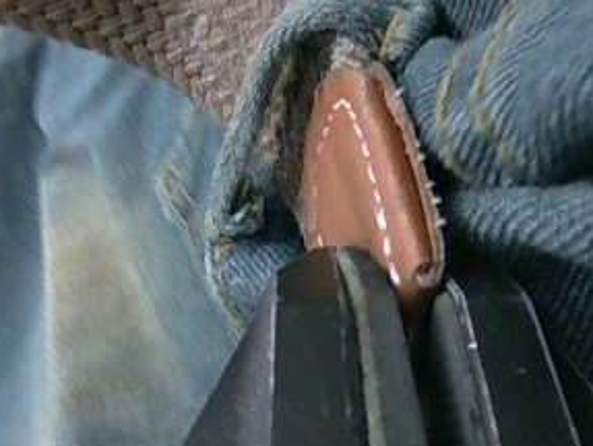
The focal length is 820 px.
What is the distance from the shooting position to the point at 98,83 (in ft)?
0.736

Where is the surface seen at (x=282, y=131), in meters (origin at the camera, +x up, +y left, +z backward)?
(0.012, 0.002, -0.108)

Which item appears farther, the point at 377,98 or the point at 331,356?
the point at 377,98

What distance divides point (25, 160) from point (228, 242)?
0.187m

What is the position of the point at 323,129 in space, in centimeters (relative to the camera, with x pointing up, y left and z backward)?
(1.1, -0.3, -9.6)

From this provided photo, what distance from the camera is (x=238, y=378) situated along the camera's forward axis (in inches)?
2.66

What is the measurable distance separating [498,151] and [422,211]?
1.0cm

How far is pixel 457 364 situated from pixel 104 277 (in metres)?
0.137

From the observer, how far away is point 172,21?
128mm

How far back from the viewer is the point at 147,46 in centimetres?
13.2

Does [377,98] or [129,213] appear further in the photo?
[129,213]

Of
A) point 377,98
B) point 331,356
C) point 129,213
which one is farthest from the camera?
point 129,213

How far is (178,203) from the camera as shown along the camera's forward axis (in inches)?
6.77

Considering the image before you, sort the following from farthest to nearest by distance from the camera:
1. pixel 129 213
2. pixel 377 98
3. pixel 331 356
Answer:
pixel 129 213 → pixel 377 98 → pixel 331 356

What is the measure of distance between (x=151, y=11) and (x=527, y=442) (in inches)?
3.72

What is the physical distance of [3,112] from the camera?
0.283 m

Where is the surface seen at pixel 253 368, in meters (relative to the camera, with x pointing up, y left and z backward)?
(-0.012, 0.004, -0.067)

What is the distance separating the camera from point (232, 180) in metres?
0.117

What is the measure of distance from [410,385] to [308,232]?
4.1 cm

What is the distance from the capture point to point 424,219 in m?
0.076

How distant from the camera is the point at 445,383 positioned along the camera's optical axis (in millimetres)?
69

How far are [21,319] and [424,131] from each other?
0.231m

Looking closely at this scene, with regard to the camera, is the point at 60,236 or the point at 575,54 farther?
the point at 60,236
